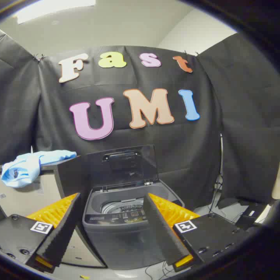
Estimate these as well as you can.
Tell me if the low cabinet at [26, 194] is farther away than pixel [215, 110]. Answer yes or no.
no
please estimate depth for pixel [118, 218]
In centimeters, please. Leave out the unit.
34
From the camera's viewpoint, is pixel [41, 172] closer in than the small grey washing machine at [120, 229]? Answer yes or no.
yes
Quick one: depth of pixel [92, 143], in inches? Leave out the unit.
30
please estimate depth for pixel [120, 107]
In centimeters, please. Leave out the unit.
81
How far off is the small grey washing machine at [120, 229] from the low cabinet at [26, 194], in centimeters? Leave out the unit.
32
